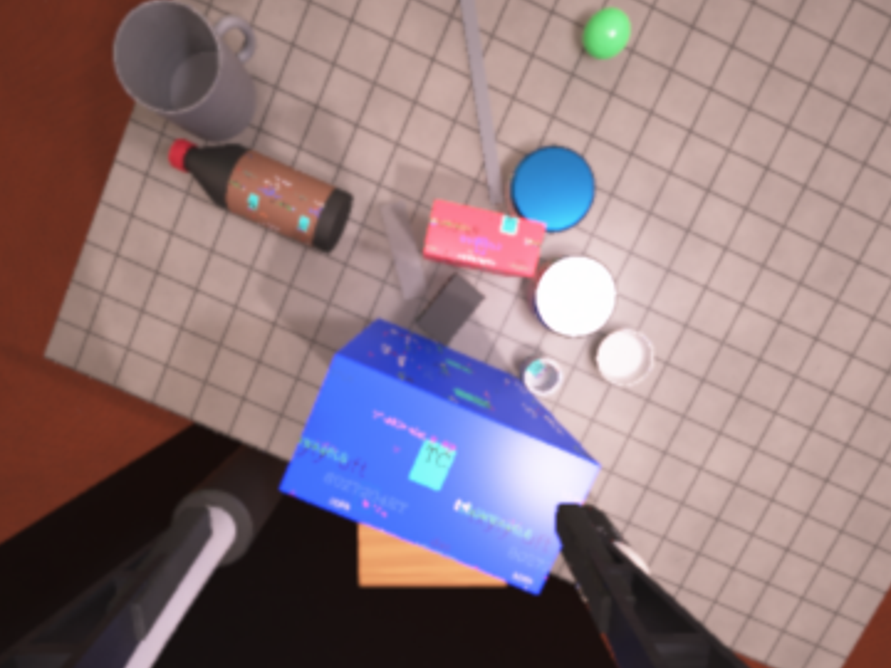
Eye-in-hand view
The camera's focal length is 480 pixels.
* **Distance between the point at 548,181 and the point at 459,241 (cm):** 14.2cm
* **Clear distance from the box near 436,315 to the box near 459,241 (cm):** 0.8cm
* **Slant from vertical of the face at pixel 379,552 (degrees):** 90 deg
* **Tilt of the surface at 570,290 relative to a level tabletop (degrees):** 0 deg
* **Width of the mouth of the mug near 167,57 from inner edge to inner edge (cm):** 8.7cm
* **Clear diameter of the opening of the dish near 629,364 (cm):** 5.6cm
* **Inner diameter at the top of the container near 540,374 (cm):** 3.3cm
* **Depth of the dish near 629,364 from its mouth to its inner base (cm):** 1.6cm
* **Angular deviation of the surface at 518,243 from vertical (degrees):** 90 deg
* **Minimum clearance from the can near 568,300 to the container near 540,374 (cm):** 2.7cm
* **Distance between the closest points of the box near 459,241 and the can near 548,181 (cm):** 0.9cm
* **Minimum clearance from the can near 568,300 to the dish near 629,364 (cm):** 1.6cm
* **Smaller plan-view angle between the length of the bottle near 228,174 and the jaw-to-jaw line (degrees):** 24 deg
